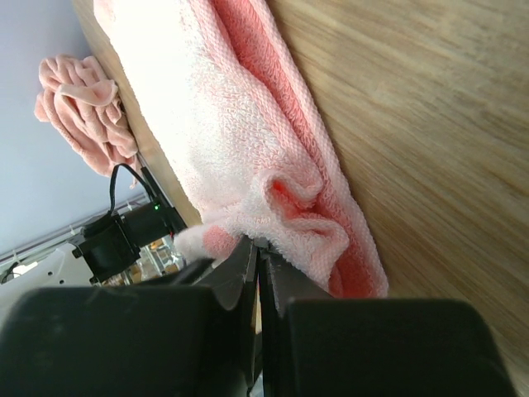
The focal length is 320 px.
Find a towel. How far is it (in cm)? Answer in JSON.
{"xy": [78, 101], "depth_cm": 45.4}
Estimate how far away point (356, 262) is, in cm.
11.1
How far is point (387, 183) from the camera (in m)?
0.09
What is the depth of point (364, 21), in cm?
7.2
